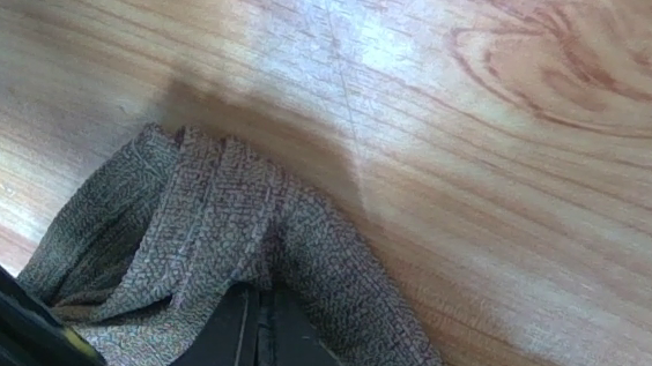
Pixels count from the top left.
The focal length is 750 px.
Distance between the spot at (229,297) and the spot at (226,54) please
Use cm.
4.3cm
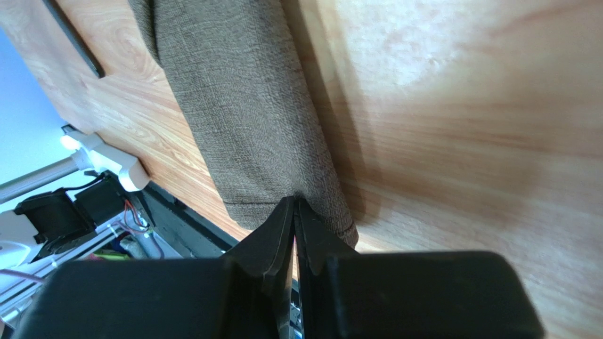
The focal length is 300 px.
Distance between the spot at (413,99) and the spot at (401,162) please
Use cm.
2.4cm
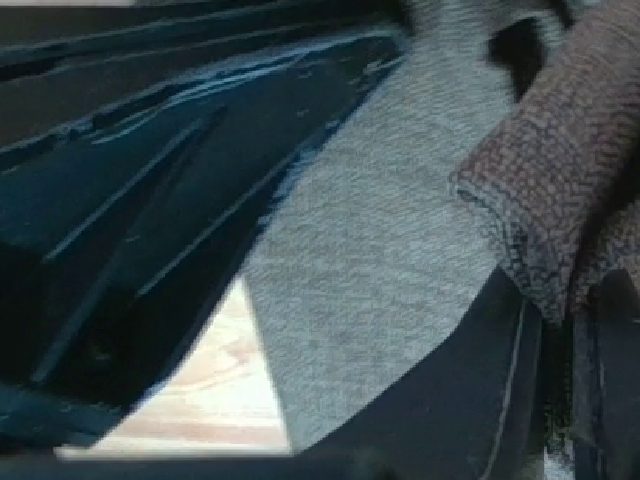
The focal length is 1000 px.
Distance between the spot at (30,305) and the spot at (213,106) please
Use cm.
3.9cm
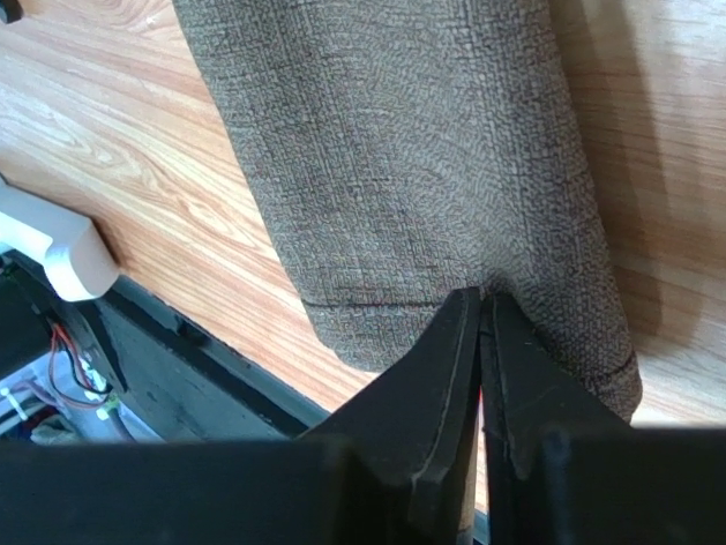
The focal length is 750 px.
Distance between the spot at (387,187) and the spot at (721,408) please
Use cm.
8.1cm
